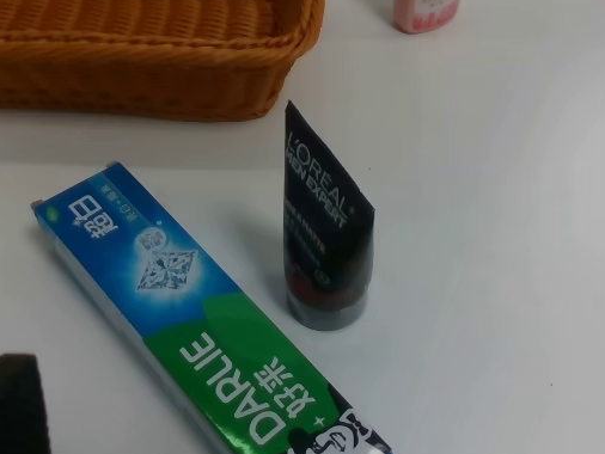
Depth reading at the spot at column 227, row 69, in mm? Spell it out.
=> Four hundred forty-one millimetres.
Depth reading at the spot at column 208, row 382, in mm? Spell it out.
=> Three hundred fifty-two millimetres.
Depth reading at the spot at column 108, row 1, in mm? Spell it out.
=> Five hundred seventy-three millimetres.
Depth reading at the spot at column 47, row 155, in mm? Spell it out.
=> Four hundred ninety-five millimetres.
